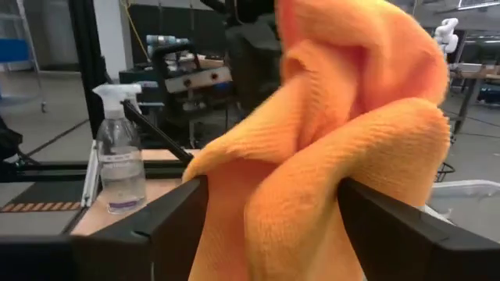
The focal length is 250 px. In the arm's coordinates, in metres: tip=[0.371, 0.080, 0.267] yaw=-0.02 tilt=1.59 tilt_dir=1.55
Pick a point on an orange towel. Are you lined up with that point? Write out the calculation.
Orange towel: pixel (262, 236)
Where the gripper would land if it went straight down: (276, 184)
Error right in the image: about -0.008 m
Error up in the image: about -0.024 m
Image right, in the arm's axes = (cos(yaw), sin(yaw)) = (cos(-0.02), sin(-0.02)) = (1.000, -0.020)
Image up, in the arm's axes = (-sin(yaw), cos(yaw)) = (0.020, 1.000)
Move = error right * image right + error up * image up = -0.008 * (1.000, -0.020) + (-0.024) * (0.020, 1.000) = (-0.008, -0.024) m
Goal = tip + move = (0.371, 0.080) + (-0.008, -0.024) = (0.363, 0.056) m
Length of the move = sqrt((-0.008)^2 + (-0.024)^2) = 0.025 m
Lined up (within 0.02 m)? 0.025 >= 0.02, so no
